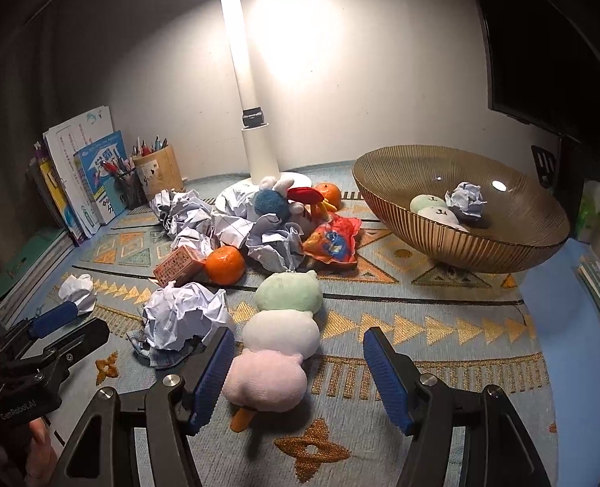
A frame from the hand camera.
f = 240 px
Query: Which is closest to the camera between the spot at pixel x=138, y=370 and the spot at pixel x=492, y=233?
(1) the spot at pixel x=492, y=233
(2) the spot at pixel x=138, y=370
Result: 2
Query: Distance of the spot at pixel x=136, y=181 from camera < 30 centimetres?
(1) Yes
(2) No
Result: 2
Query: From the camera, how far is the spot at pixel x=329, y=150?
(1) 42.3 centimetres
(2) 26.0 centimetres
(3) 16.0 centimetres
Result: 1
Query: Depth check: is the spot at pixel x=416, y=416 in front of the spot at pixel x=270, y=75 from the camera's point of view?
(1) Yes
(2) No
Result: 1
